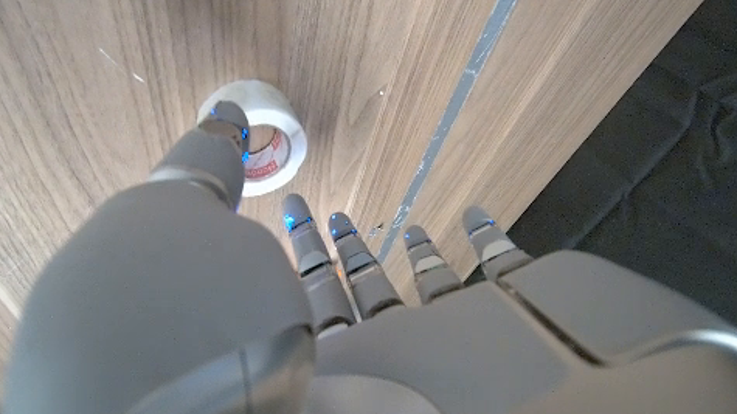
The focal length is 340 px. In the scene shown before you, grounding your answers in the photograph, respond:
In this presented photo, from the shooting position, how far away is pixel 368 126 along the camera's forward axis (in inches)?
11.32

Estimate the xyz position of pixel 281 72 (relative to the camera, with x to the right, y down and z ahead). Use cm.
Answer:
(-5.6, -7.8, 22.0)

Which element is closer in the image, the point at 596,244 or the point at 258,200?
the point at 258,200

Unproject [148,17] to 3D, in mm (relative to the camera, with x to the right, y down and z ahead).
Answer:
(-109, -86, 167)

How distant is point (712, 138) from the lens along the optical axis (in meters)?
0.39

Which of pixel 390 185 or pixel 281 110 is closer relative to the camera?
pixel 281 110

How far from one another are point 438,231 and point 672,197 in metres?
0.26

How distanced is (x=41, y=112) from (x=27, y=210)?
7.0 cm

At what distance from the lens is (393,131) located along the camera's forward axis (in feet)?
1.00

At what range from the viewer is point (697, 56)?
0.39 metres

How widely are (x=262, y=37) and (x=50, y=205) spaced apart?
167 mm

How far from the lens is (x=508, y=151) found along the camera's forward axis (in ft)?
1.37

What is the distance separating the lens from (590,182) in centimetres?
49.2

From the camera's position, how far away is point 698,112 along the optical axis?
392mm

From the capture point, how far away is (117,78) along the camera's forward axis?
6.97 inches

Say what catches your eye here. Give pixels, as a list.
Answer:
- roll (258, 137)

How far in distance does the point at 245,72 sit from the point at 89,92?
8.3 centimetres

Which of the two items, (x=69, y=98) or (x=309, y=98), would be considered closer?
(x=69, y=98)
